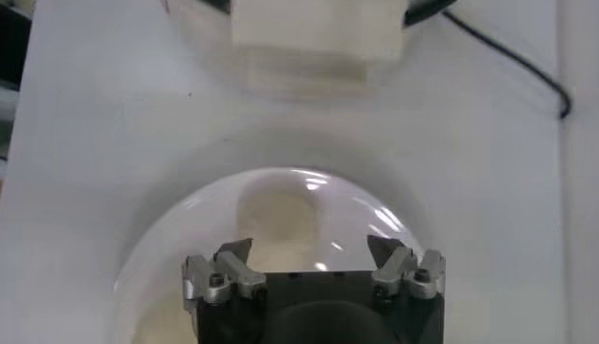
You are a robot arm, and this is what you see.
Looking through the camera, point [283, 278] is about sixteen centimetres away.
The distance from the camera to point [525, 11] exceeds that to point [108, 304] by ten centimetres.
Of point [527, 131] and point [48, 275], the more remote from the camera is point [527, 131].
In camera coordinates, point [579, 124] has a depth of thirty-six centimetres.
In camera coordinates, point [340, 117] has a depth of thirty-four centimetres.
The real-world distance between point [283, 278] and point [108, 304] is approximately twenty-three centimetres.
